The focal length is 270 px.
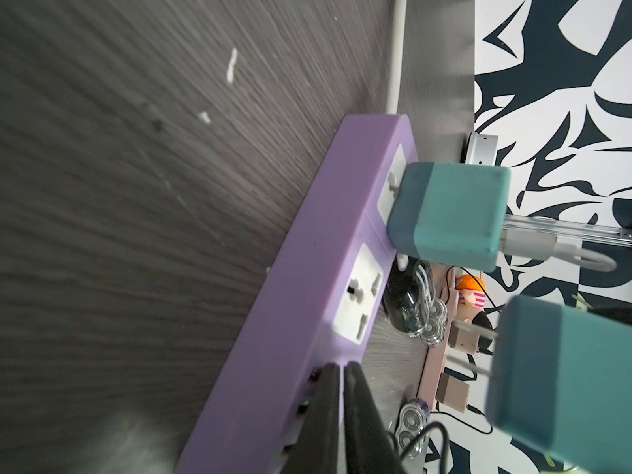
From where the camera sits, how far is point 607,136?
1.551 feet

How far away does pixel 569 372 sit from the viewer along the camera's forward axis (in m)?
0.069

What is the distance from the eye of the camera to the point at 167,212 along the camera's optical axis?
73mm

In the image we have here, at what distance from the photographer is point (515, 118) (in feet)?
1.696

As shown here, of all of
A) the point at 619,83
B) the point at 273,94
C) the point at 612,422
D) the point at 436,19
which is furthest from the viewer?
the point at 619,83

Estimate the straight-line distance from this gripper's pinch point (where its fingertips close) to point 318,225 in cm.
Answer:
5.3

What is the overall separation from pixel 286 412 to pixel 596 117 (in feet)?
2.303

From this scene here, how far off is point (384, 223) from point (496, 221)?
4.4 centimetres

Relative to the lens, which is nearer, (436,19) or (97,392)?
(97,392)

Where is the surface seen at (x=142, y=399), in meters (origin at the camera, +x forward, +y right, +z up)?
(0.077, -0.046, -0.041)

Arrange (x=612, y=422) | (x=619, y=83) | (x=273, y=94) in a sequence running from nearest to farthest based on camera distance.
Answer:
(x=612, y=422) < (x=273, y=94) < (x=619, y=83)

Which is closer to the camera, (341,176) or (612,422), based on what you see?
(612,422)

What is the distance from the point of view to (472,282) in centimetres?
63.7

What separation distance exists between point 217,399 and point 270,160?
0.260 ft

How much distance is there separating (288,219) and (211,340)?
5.0 cm

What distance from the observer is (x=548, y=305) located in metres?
0.078

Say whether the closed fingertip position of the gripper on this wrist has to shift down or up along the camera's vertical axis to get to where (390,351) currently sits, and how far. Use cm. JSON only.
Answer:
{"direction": "down", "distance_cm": 6.2}

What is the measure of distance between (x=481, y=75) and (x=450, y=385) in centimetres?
52.1

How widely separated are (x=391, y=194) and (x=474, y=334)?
428mm

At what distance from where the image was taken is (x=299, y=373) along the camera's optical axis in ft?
0.281

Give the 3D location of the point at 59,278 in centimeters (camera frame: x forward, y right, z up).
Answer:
(5.9, -5.2, -0.8)

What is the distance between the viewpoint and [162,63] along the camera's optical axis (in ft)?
0.215

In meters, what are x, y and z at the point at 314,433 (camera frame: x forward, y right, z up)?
(0.068, 0.000, -0.046)

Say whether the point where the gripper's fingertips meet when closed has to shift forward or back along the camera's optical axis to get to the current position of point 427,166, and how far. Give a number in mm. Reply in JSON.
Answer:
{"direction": "forward", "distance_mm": 26}

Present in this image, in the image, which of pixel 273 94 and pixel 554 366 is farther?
pixel 273 94

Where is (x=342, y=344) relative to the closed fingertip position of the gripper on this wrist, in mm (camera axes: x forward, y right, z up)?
(8, 3, 8)

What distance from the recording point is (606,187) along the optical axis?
0.578m
